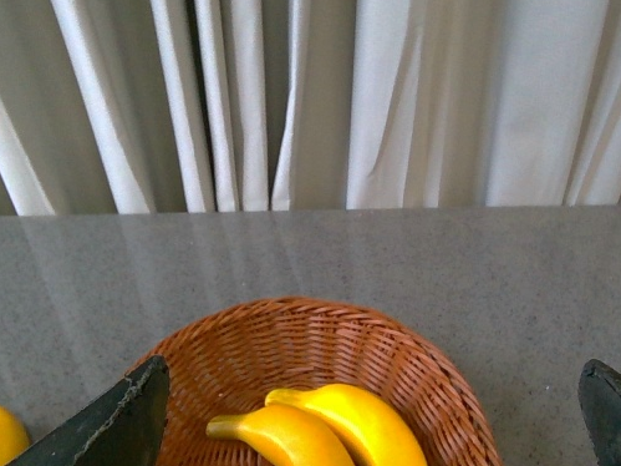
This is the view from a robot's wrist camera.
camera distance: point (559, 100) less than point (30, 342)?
Nope.
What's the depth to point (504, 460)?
33.2 cm.
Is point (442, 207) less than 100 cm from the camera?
Yep.
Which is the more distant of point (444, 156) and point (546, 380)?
Point (444, 156).
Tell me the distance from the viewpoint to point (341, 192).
67.4 cm.
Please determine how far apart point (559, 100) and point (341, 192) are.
28.5 cm.
